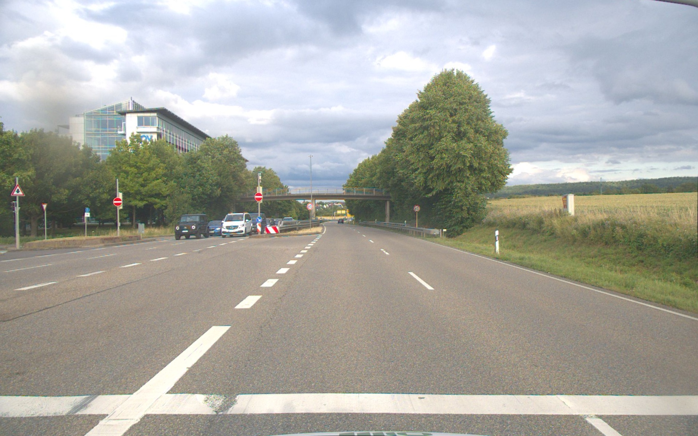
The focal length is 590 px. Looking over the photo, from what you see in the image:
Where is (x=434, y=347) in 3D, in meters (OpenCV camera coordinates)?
(0.94, 1.50, 6.90)

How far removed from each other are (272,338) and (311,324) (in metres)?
1.12

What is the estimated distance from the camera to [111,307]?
9975 mm

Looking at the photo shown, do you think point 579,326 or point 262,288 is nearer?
point 579,326

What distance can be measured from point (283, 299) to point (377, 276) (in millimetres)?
4966

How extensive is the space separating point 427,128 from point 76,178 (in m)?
38.0

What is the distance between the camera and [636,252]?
20296 millimetres

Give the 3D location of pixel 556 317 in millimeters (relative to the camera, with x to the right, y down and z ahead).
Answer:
(3164, 1533, 9192)

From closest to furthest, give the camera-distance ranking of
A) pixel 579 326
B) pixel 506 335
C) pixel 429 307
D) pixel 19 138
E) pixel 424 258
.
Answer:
pixel 506 335 → pixel 579 326 → pixel 429 307 → pixel 424 258 → pixel 19 138

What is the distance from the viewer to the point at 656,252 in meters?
19.2

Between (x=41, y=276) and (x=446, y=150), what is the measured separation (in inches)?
1369

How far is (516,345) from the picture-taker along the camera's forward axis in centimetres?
712

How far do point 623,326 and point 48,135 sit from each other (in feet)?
233

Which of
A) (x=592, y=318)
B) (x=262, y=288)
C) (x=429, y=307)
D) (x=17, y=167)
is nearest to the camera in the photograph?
(x=592, y=318)

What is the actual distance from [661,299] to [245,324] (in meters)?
7.91

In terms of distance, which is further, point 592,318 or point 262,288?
point 262,288

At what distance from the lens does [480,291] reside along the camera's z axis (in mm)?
12334

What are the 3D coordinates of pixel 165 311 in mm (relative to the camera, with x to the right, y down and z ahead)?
(-3051, 1493, 9450)

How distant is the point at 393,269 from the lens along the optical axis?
17.4 m

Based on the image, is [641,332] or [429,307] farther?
[429,307]

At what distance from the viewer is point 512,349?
22.6 feet

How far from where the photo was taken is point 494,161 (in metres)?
46.9

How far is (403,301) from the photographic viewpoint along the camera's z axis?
35.2 feet
